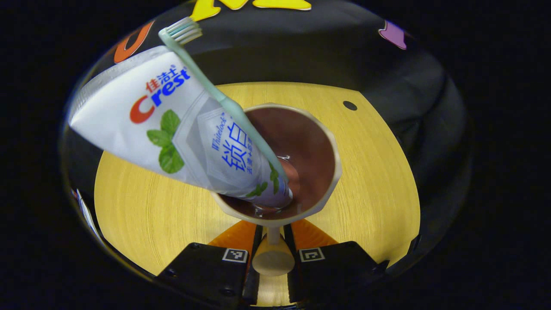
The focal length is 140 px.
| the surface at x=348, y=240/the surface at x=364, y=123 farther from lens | the surface at x=364, y=123 |
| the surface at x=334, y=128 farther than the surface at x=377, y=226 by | 5 inches |
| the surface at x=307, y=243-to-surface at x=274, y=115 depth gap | 1 inch |
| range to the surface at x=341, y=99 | 15 inches |
